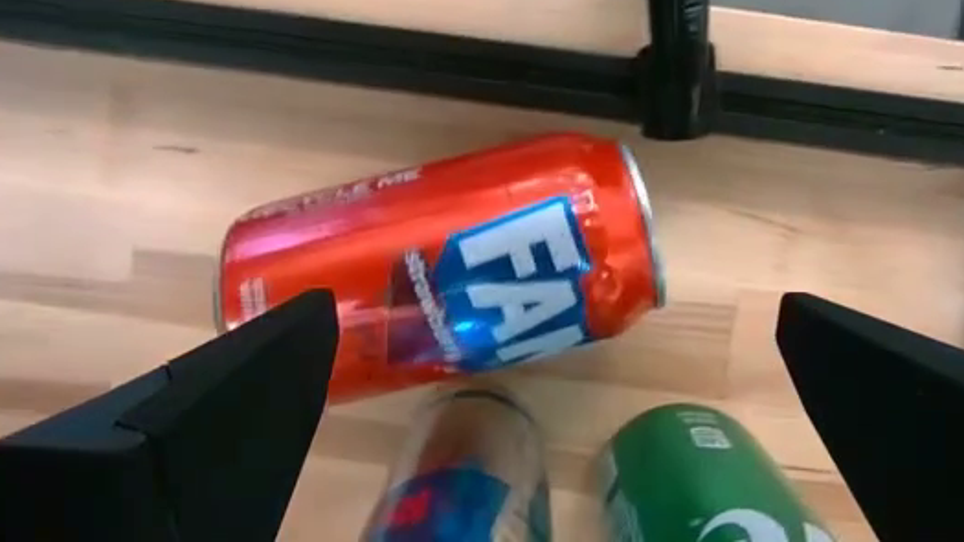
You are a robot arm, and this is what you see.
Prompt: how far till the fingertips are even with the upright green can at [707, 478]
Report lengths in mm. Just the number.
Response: 36

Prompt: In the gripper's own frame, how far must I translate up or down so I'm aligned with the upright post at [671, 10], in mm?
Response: 50 up

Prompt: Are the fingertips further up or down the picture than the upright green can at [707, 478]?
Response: up

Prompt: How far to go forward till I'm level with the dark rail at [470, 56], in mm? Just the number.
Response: 107

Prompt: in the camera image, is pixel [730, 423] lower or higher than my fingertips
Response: lower

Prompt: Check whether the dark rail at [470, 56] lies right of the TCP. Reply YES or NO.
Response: NO

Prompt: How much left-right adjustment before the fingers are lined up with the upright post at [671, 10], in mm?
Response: 34 to the right

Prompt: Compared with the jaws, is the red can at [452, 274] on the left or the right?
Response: left

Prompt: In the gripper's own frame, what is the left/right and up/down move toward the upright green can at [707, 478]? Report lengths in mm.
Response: 44 to the right, 75 down

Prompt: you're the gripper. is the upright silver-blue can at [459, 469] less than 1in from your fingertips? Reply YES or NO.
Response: NO

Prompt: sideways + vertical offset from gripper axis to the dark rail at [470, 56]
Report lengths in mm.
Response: 26 to the left, 34 up

